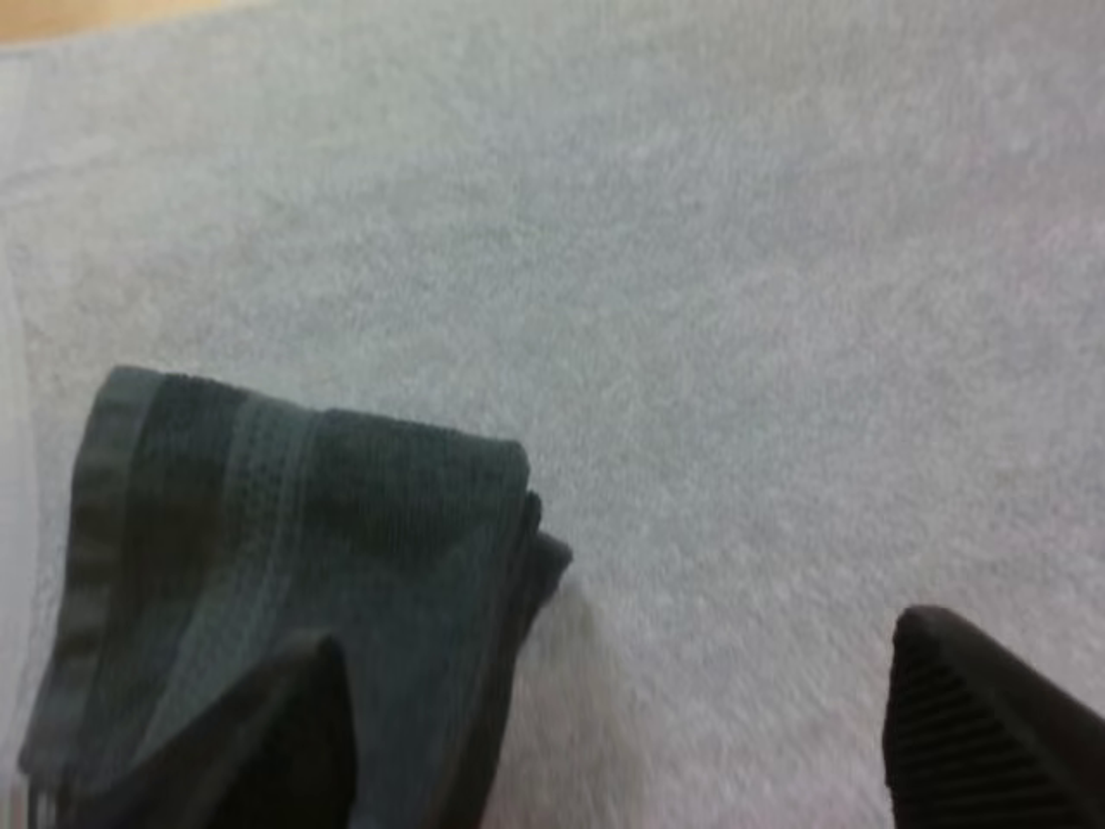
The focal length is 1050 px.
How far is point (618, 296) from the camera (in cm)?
46.8
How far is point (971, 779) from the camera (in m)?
0.087
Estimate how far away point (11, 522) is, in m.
0.433
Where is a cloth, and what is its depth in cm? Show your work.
Position in the image: (244, 518)
Endpoints: (66, 578), (513, 661)
Size in pixels = √((513 − 66)² + (661 − 578)²) = 455 px
Actual size ≈ 14.7 cm
Distance = focal length × actual size ÷ size in pixels = 1050 × 14.7 ÷ 455 = 33.9 cm
